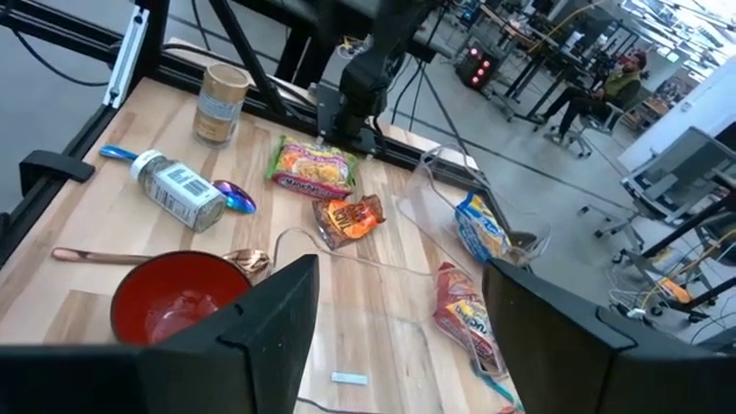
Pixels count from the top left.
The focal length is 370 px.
Left/right direction to push the packet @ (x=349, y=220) to the jar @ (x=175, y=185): left.
direction to move the packet to reach the white cap @ (x=152, y=153), left or right: left
The vertical direction in the picture that takes the packet to the white cap @ (x=152, y=153) is up.
